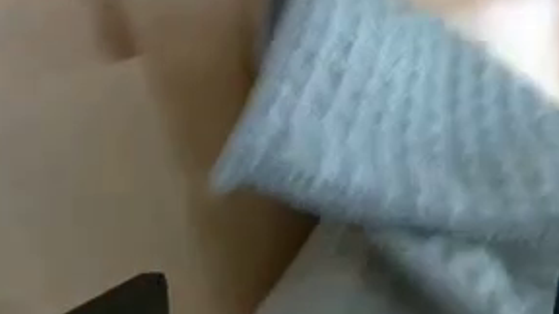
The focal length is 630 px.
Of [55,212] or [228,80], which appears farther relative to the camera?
[228,80]

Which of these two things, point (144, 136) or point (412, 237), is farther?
point (144, 136)

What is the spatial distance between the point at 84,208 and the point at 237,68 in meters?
0.06

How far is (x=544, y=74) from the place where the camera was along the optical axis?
25.5 cm

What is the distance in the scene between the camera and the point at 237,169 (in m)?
0.13

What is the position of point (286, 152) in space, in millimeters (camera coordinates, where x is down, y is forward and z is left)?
(-1, 127, -2)

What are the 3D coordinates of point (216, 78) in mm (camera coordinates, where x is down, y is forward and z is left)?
(-21, 175, 17)

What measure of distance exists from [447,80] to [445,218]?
38 mm

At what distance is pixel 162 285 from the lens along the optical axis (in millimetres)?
105

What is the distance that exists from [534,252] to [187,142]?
0.301 ft

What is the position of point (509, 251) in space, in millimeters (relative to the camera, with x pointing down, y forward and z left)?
(21, 140, -53)

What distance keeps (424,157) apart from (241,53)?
6.4cm

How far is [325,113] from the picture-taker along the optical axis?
0.13m

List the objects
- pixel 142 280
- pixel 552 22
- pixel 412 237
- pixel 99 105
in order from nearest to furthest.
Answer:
pixel 142 280 < pixel 412 237 < pixel 99 105 < pixel 552 22

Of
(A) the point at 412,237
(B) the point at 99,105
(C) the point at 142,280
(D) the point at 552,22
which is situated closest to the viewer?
(C) the point at 142,280

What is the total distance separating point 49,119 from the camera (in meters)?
0.15

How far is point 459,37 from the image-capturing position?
162mm

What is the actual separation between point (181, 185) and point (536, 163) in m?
0.09

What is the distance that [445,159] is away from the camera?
0.14 meters

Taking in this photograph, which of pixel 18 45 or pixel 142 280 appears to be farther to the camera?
pixel 18 45

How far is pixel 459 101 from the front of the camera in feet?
0.50

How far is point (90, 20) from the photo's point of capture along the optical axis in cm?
15.6
